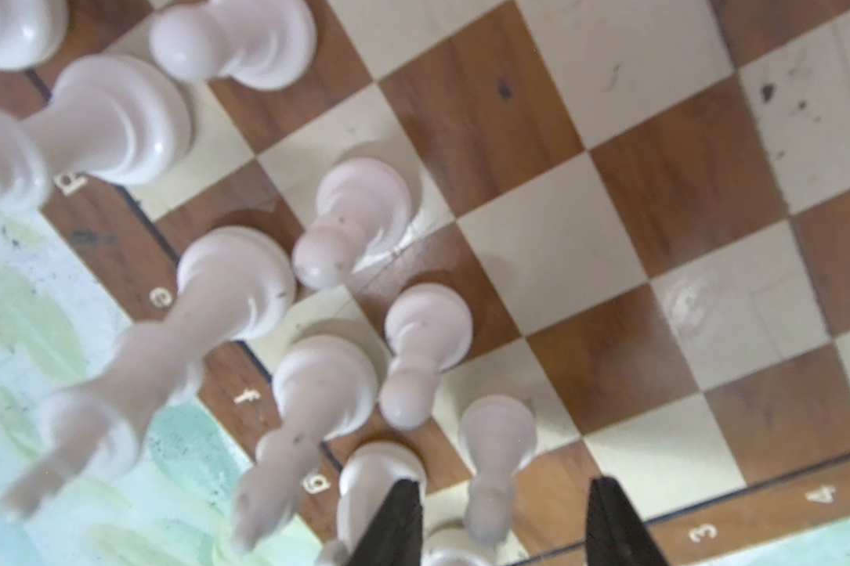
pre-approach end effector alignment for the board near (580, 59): right 1 centimeter; up 7 centimeters
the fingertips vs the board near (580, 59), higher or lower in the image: lower
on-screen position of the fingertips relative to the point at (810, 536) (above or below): above
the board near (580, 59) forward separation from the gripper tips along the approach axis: 2 centimeters
